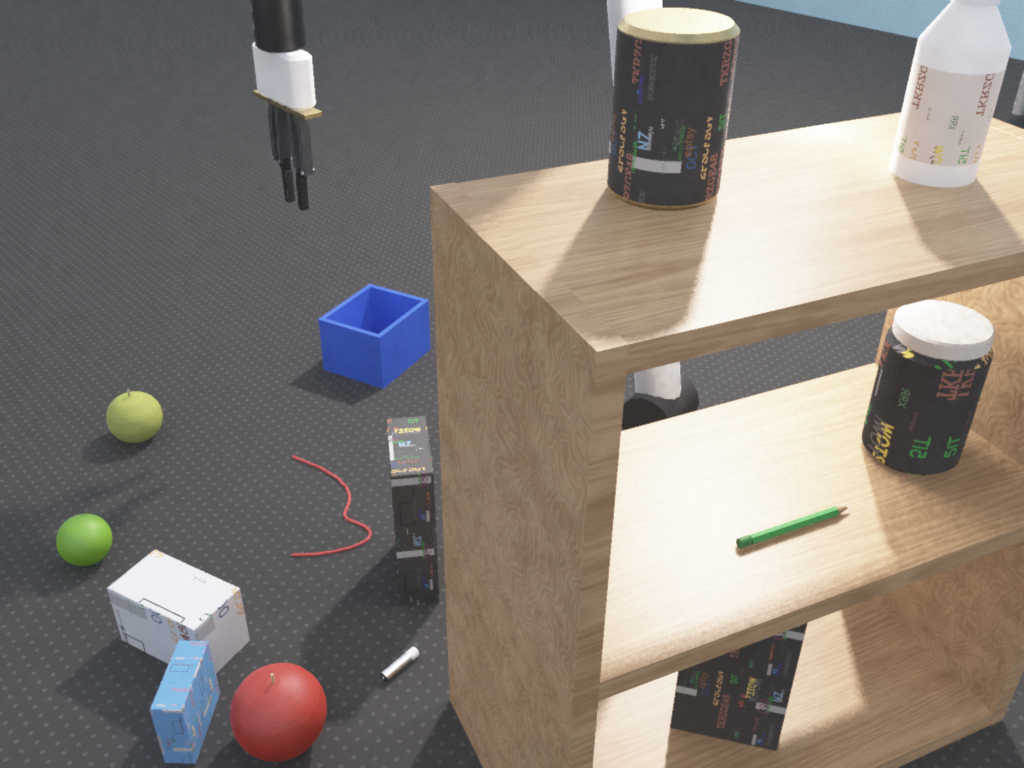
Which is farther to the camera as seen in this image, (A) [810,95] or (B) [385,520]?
(A) [810,95]

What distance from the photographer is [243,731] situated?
33.45 inches

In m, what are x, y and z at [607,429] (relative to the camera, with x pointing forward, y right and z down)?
(0.515, 0.050, 0.024)

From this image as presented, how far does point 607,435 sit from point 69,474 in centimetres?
93.4

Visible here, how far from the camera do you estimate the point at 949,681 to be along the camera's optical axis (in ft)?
3.104

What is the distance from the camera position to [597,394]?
499 millimetres

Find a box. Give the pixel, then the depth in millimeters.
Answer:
(413, 510), 977 millimeters

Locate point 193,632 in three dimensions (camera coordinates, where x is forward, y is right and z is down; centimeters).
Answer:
(92.0, -29.6, 23.1)

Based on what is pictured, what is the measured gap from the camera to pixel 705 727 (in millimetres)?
885

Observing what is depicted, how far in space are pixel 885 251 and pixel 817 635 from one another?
0.533m

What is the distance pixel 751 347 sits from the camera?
1.501 metres

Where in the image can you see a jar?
(928, 387)

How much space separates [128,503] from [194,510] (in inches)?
3.27

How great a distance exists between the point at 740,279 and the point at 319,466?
798 millimetres

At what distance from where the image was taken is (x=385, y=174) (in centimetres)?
208.6

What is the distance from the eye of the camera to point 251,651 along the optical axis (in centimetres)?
99.3

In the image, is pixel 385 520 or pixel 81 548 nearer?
pixel 81 548

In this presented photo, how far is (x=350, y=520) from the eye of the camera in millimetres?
1156

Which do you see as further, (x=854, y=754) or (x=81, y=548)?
(x=81, y=548)
